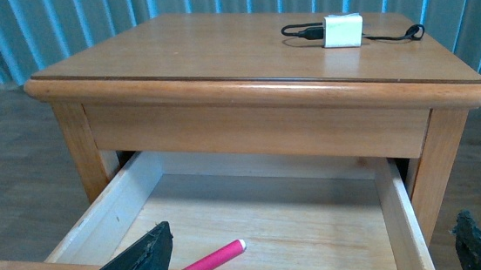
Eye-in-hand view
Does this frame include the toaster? no
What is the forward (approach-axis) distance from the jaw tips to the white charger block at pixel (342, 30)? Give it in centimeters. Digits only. 38.8
